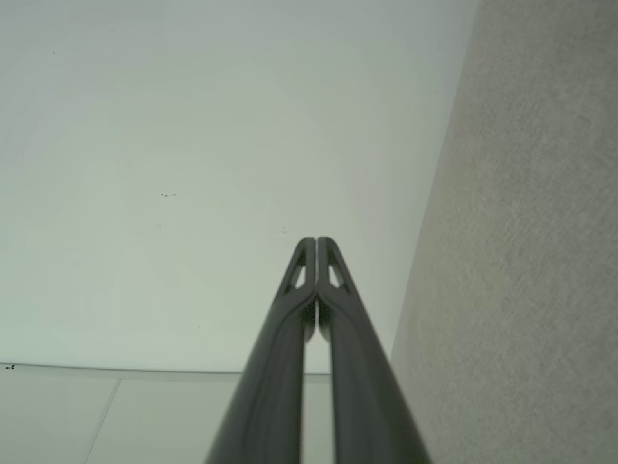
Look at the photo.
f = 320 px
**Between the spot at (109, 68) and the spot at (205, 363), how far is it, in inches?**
~36.4 inches

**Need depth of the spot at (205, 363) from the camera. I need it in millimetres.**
1089 millimetres, roughly.

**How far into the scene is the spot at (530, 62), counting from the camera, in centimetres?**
Somewhere near 20.2 centimetres.

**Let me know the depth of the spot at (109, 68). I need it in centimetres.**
54.6 centimetres or so.

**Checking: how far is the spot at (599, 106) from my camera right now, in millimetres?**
149 millimetres or so.

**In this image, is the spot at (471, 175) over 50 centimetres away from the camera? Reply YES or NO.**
NO.

